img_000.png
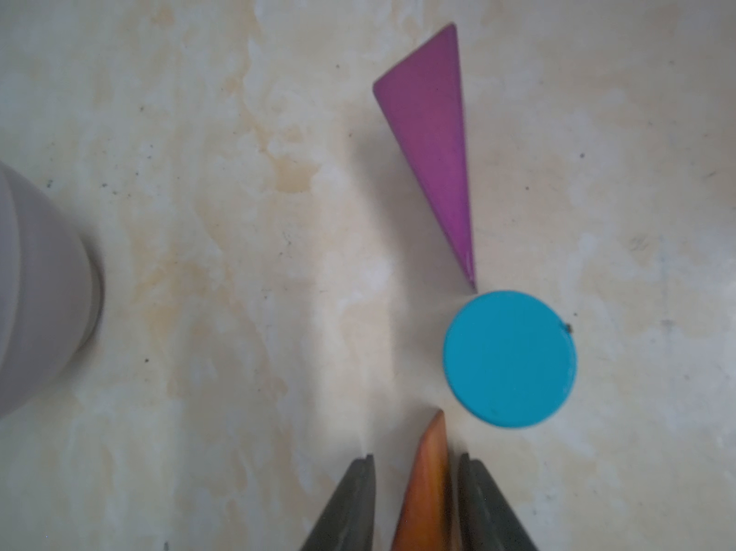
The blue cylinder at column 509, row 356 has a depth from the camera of 0.07 metres.
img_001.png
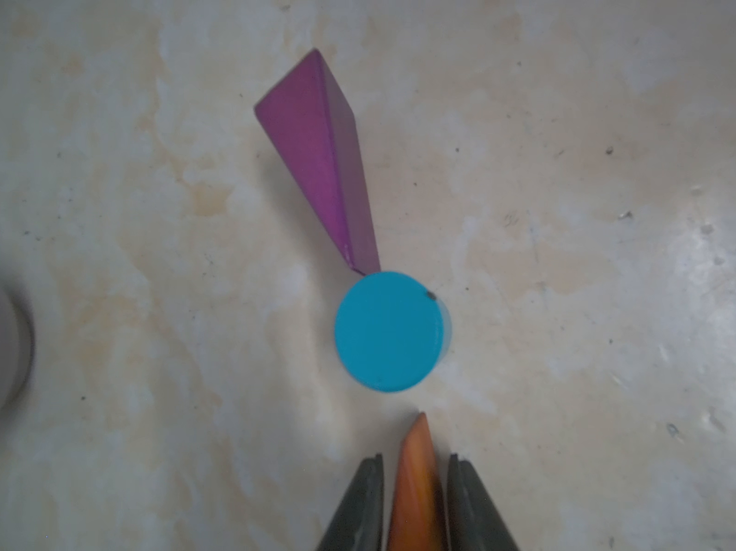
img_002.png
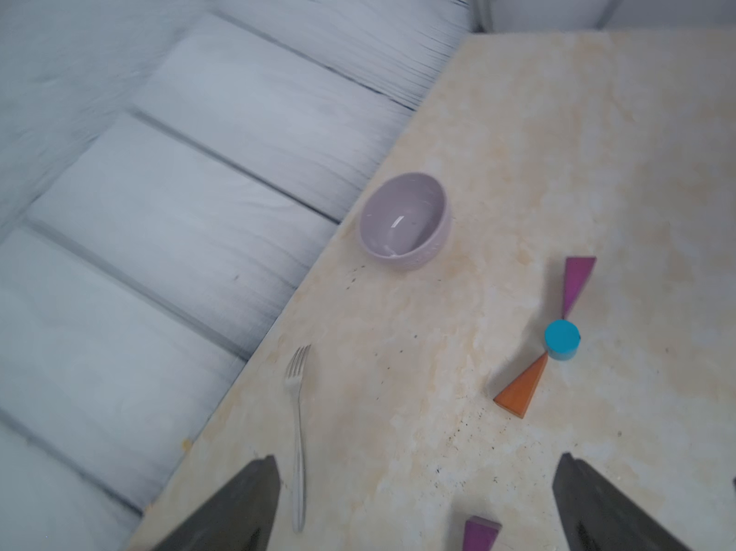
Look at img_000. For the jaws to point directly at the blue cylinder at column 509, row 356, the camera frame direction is up.
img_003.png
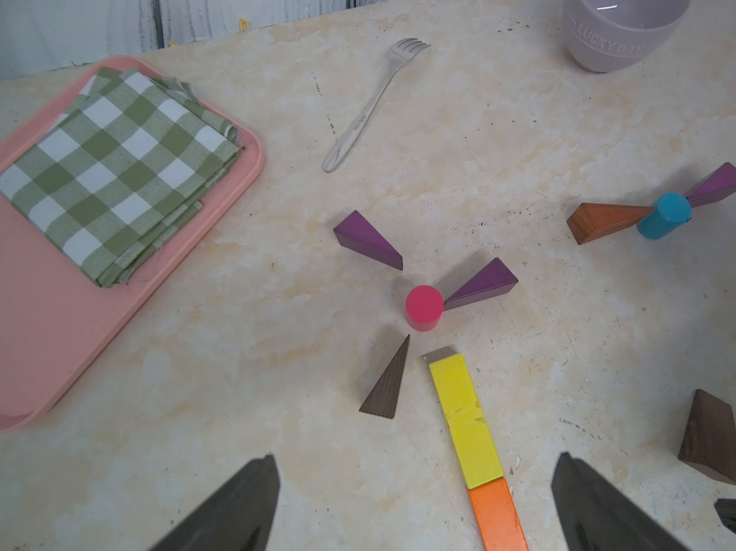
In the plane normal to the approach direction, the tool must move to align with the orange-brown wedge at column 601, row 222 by 0.17 metres right and 0.02 metres up.
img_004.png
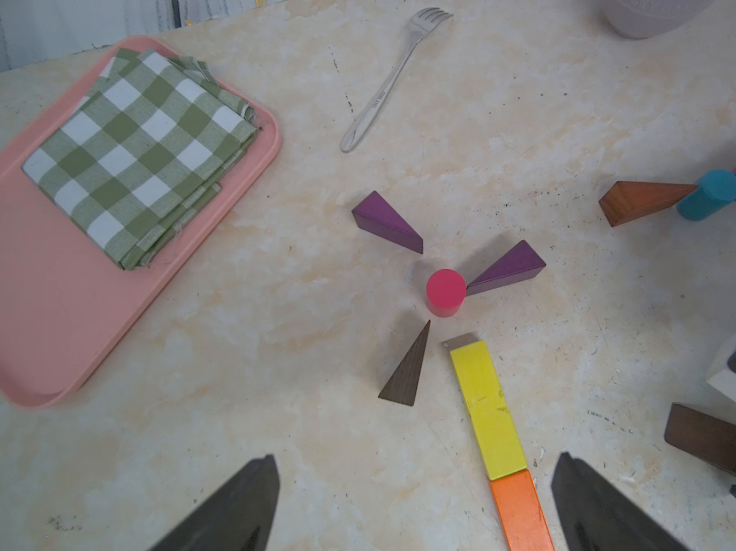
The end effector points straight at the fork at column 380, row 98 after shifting 0.03 metres left and 0.11 metres up.
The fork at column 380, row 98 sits 0.31 metres from the camera.
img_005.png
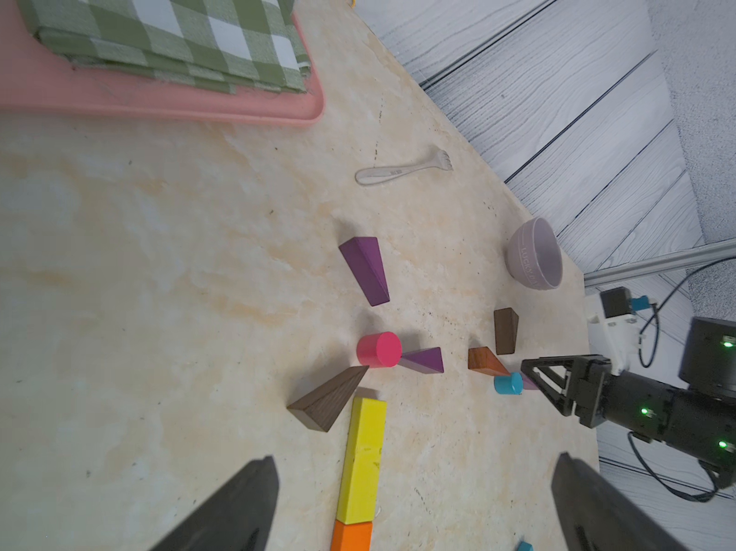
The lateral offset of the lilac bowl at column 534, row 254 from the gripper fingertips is 0.19 metres right.
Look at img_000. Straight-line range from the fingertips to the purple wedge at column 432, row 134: 0.09 metres.
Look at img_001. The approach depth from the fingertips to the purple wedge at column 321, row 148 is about 0.03 metres.
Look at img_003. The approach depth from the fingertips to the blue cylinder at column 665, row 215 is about 0.20 metres.
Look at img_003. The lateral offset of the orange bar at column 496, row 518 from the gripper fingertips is 0.06 metres right.
